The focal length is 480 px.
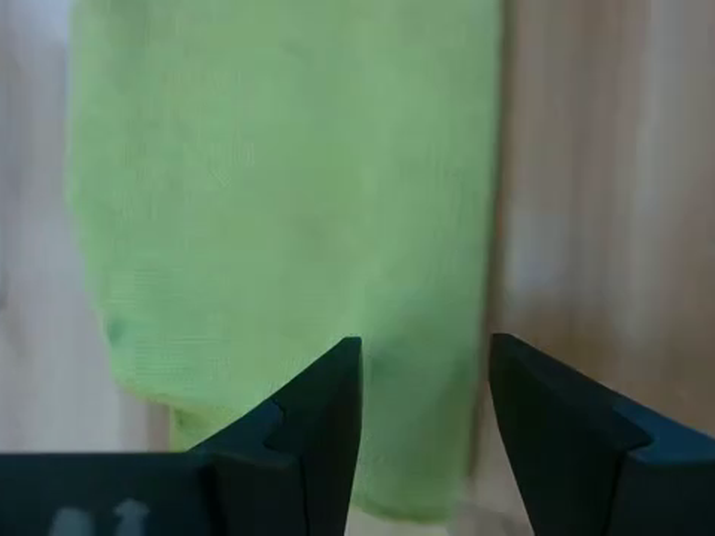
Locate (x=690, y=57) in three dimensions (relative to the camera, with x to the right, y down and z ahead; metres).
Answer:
(0.072, -0.046, 0.101)

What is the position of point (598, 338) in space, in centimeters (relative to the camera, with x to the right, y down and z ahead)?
(5.7, 1.7, 11.0)

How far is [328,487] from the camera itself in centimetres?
7.1

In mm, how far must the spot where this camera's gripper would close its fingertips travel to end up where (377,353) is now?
27

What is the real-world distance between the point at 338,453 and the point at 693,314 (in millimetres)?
82

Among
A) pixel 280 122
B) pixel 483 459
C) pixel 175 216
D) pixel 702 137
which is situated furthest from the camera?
pixel 175 216

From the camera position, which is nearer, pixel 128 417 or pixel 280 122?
pixel 280 122

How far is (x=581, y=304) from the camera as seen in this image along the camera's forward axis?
0.368 ft

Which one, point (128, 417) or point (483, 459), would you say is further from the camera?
point (128, 417)

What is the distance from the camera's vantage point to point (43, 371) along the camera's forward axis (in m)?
0.216

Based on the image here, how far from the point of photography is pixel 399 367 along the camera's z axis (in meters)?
0.131

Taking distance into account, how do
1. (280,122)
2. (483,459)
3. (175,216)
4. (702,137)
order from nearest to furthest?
(702,137) < (483,459) < (280,122) < (175,216)

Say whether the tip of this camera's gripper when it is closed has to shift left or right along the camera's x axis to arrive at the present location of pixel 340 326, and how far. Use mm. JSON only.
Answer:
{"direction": "left", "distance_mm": 20}

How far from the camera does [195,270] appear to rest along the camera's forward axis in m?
0.166

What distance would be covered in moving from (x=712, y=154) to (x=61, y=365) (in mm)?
240

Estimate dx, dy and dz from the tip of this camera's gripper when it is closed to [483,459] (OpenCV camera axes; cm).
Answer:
(1.8, 3.0, 1.5)

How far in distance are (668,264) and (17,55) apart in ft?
0.881

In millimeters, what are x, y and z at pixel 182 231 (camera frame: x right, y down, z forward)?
(-60, -13, 169)

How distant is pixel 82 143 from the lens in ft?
0.634

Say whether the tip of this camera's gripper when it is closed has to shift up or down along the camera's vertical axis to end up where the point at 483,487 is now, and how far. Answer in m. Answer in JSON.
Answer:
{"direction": "down", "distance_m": 0.037}

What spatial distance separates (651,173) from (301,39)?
0.341 feet

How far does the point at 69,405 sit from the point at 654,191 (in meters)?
0.228

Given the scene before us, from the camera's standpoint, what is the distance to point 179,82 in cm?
16.8

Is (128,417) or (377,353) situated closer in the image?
(377,353)

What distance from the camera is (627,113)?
107 millimetres

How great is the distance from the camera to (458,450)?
0.415 feet

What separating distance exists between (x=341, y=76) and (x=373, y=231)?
46 mm
